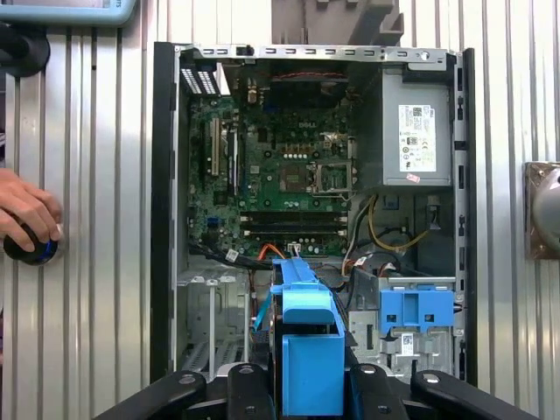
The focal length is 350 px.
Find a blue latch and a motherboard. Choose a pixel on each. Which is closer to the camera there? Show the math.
Blue latch: pixel (423, 308), depth ≈ 38.1 cm
Motherboard: pixel (273, 172), depth ≈ 53.4 cm
Depths: 38.1 < 53.4
Closer: blue latch
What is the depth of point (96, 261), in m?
0.541
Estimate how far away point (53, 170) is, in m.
0.544
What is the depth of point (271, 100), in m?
0.458
